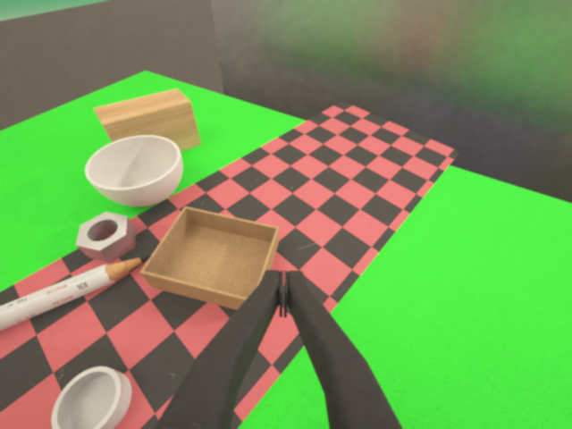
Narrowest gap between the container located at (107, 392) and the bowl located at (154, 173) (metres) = 0.13
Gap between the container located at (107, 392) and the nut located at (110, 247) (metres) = 0.09
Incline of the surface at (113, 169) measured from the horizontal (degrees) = 67
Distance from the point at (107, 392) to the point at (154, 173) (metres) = 0.21
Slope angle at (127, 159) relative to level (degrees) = 69
